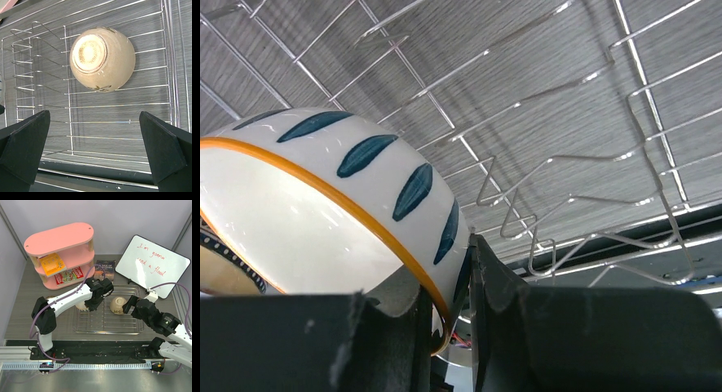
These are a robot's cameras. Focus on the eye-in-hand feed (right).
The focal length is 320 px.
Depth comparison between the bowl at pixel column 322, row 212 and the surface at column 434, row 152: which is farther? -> The farther one is the surface at column 434, row 152.
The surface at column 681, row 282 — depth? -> Looks like 303 mm.
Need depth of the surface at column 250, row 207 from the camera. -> Its depth is about 141 mm.
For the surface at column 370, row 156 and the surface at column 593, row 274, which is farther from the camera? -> The surface at column 593, row 274 is farther.
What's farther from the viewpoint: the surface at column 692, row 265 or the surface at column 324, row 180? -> It's the surface at column 692, row 265.
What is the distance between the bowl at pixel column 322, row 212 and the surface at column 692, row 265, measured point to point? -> That's roughly 308 mm.
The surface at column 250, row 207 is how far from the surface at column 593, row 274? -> Around 295 mm, point to point.
